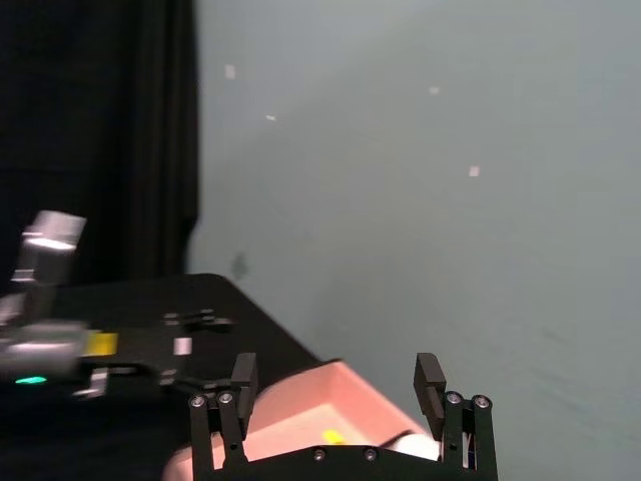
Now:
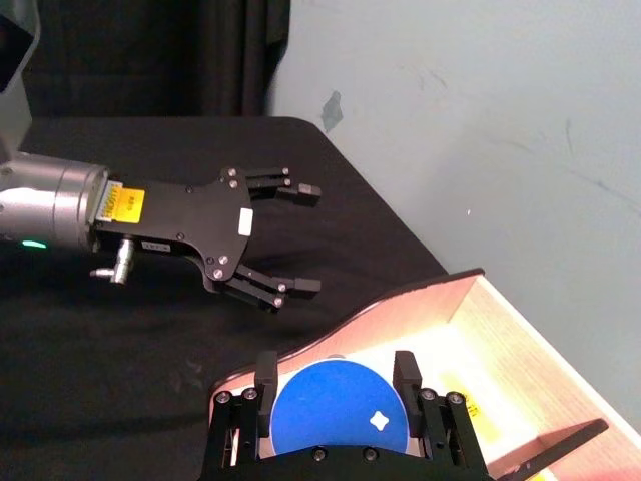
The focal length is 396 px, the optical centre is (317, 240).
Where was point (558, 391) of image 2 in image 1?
[386, 421]
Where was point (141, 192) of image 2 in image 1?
[115, 334]
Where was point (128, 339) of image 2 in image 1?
[85, 461]
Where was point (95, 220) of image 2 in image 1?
[81, 356]
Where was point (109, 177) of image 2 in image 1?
[89, 327]
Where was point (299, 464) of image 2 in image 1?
on the gripper
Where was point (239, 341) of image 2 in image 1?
[178, 449]
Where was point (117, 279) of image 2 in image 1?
[99, 394]
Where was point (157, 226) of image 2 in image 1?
[125, 356]
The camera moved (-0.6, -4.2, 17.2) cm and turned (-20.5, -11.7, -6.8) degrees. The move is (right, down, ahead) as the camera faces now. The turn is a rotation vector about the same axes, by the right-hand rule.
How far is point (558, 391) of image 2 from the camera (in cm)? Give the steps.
Match in image 1: (386, 421)
Lens distortion: small
With the camera's turn undone = (386, 421) rotated by (20.5, 11.7, 6.8) degrees = (450, 284)
Shift in x = 450 - 558 = -108 px
Pixels from centre = 450 - 317 = 133 px
Depth = (focal length * move right - pixels from centre * move ahead) / shift = (396 * (-0.6) - 133 * 17.2) / (-108) = (-237.6 - 2287.6) / (-108) = -2525.2 / (-108) = 23.4 cm
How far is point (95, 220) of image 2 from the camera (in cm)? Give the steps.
Match in image 1: (81, 356)
Lens distortion: small
With the camera's turn undone = (81, 356) rotated by (20.5, 11.7, 6.8) degrees = (182, 186)
Shift in x = 182 - 95 = 87 px
Pixels from centre = 182 - 317 = -135 px
Depth = (focal length * move right - pixels from centre * move ahead) / shift = (396 * (-0.6) - (-135) * 17.2) / 87 = (-237.6 - (-2322)) / 87 = 2084.4 / 87 = 24.0 cm
